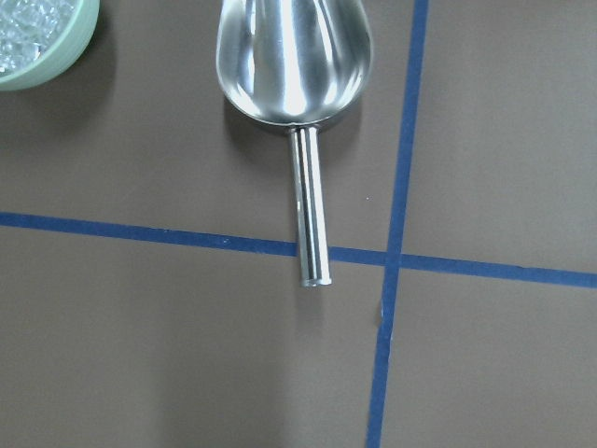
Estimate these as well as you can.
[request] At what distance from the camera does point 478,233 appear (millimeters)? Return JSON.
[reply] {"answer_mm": 299}
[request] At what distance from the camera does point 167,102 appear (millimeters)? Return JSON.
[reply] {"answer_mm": 309}
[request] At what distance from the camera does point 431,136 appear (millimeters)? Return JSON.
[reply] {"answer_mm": 302}
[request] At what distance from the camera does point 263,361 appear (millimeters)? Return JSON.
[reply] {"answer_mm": 302}
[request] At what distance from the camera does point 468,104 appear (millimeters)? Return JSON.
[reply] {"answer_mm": 301}
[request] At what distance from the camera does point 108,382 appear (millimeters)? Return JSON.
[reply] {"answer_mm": 306}
